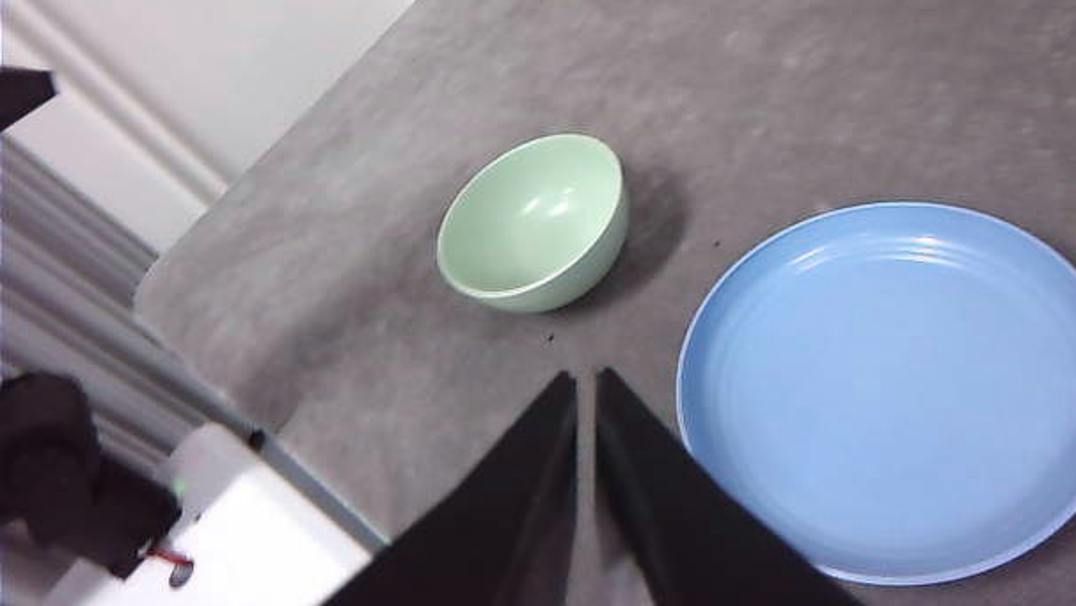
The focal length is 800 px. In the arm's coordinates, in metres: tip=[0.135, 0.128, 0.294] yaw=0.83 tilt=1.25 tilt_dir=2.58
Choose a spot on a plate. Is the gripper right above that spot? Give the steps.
Plate: at (904, 391)
Where the gripper would land: below the picture
Gap right in the picture: about 0.037 m
Gap up in the picture: about 0.158 m
Picture right, in the arm's axes = (cos(yaw), sin(yaw)) = (cos(0.83), sin(0.83)) = (0.675, 0.738)
Picture up, in the arm's axes = (-sin(yaw), cos(yaw)) = (-0.738, 0.675)
Move = gap right * picture right + gap up * picture up = 0.037 * (0.675, 0.738) + 0.158 * (-0.738, 0.675) = (-0.092, 0.134) m
Target = tip + move = (0.135, 0.128) + (-0.092, 0.134) = (0.043, 0.262) m
Distance to move = sqrt((-0.092)^2 + 0.134^2) = 0.163 m
Lined up (within 0.02 m)? 0.163 >= 0.02, so no
